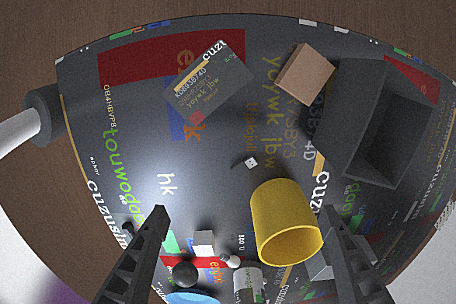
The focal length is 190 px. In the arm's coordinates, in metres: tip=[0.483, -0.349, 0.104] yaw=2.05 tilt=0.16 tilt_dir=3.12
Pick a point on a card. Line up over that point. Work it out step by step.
Card: pixel (207, 83)
Spot straight below the gripper: (236, 147)
Gap right in the image ≈ -0.029 m
Gap up in the image ≈ 0.075 m
Image right, in the arm's axes = (cos(yaw), sin(yaw)) = (cos(2.05), sin(2.05)) = (-0.461, 0.887)
Image up, in the arm's axes = (-sin(yaw), cos(yaw)) = (-0.887, -0.461)
Move = gap right · image right + gap up · image up = -0.029 · (-0.461, 0.887) + 0.075 · (-0.887, -0.461) = (-0.053, -0.060) m
Goal = tip + move = (0.483, -0.349) + (-0.053, -0.060) = (0.430, -0.409) m
Length of the move = √((-0.053)² + (-0.060)²) = 0.080 m
Lined up before moving (within 0.02 m)? 0.080 ≥ 0.02, so no
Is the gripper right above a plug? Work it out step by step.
Plug: pixel (243, 166)
Spot straight below the gripper: (236, 147)
Gap right in the image ≈ 0.007 m
Gap up in the image ≈ -0.022 m
Image right, in the arm's axes = (cos(yaw), sin(yaw)) = (cos(2.05), sin(2.05)) = (-0.461, 0.887)
Image up, in the arm's axes = (-sin(yaw), cos(yaw)) = (-0.887, -0.461)
Move = gap right · image right + gap up · image up = 0.007 · (-0.461, 0.887) + (-0.022) · (-0.887, -0.461) = (0.016, 0.016) m
Goal = tip + move = (0.483, -0.349) + (0.016, 0.016) = (0.499, -0.333) m
Length of the move = √(0.016² + 0.016²) = 0.023 m
Lined up (within 0.02 m)? 0.023 ≥ 0.02, so no
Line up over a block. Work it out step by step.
Block: pixel (304, 74)
Spot straight below the gripper: (236, 147)
Gap right in the image ≈ 0.068 m
Gap up in the image ≈ 0.087 m
Image right, in the arm's axes = (cos(yaw), sin(yaw)) = (cos(2.05), sin(2.05)) = (-0.461, 0.887)
Image up, in the arm's axes = (-sin(yaw), cos(yaw)) = (-0.887, -0.461)
Move = gap right · image right + gap up · image up = 0.068 · (-0.461, 0.887) + 0.087 · (-0.887, -0.461) = (-0.109, 0.020) m
Goal = tip + move = (0.483, -0.349) + (-0.109, 0.020) = (0.374, -0.329) m
Length of the move = √((-0.109)² + 0.020²) = 0.111 m
Lined up before moving (within 0.02 m)? 0.111 ≥ 0.02, so no
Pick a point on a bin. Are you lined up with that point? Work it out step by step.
Bin: pixel (384, 129)
Spot straight below the gripper: (236, 147)
Gap right in the image ≈ 0.200 m
Gap up in the image ≈ 0.031 m
Image right, in the arm's axes = (cos(yaw), sin(yaw)) = (cos(2.05), sin(2.05)) = (-0.461, 0.887)
Image up, in the arm's axes = (-sin(yaw), cos(yaw)) = (-0.887, -0.461)
Move = gap right · image right + gap up · image up = 0.200 · (-0.461, 0.887) + 0.031 · (-0.887, -0.461) = (-0.120, 0.163) m
Goal = tip + move = (0.483, -0.349) + (-0.120, 0.163) = (0.363, -0.186) m
Length of the move = √((-0.120)² + 0.163²) = 0.202 m
Lined up (within 0.02 m)? 0.202 ≥ 0.02, so no
